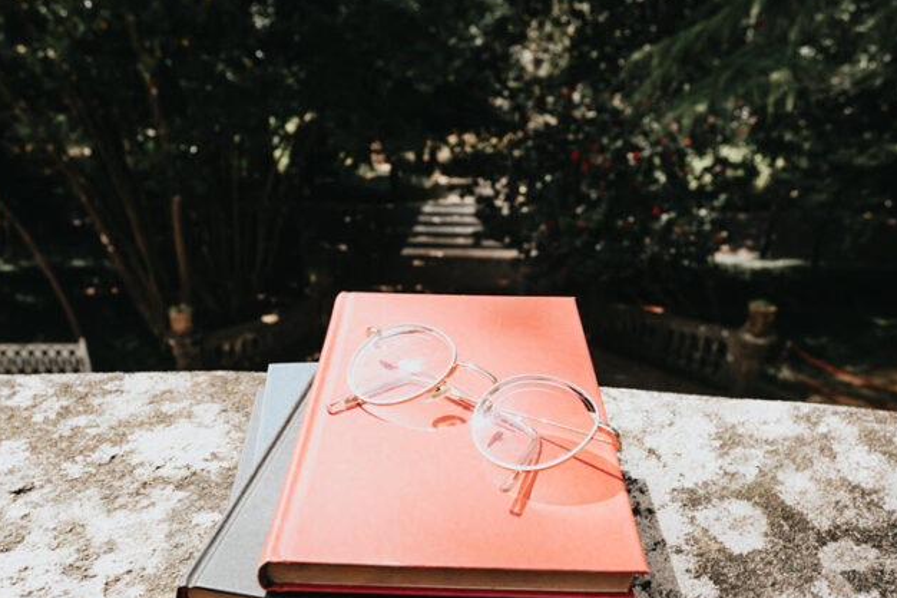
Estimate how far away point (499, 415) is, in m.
0.421
